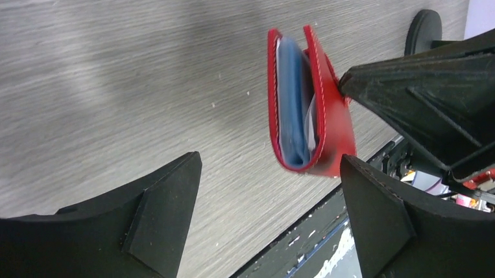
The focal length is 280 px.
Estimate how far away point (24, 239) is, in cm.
4.7
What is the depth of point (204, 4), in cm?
19.6
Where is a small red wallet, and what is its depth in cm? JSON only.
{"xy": [336, 144], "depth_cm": 13.8}
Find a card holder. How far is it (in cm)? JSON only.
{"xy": [309, 116], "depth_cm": 13.1}
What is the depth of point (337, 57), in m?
0.315
